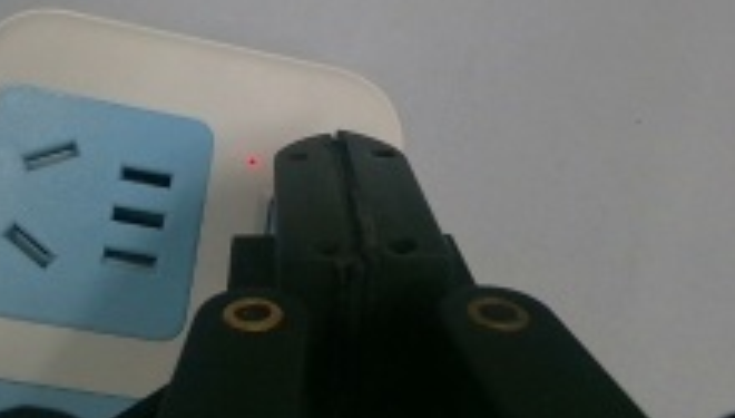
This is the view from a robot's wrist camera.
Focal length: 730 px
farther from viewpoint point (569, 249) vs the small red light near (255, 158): point (569, 249)
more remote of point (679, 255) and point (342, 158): point (679, 255)
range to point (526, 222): 159 mm
